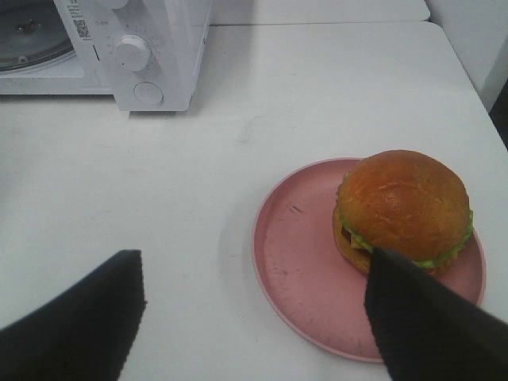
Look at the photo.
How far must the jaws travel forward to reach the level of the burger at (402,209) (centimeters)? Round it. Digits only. 17
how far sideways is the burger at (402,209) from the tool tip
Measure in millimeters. right: 117
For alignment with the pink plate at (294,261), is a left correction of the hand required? no
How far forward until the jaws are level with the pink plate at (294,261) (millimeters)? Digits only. 225
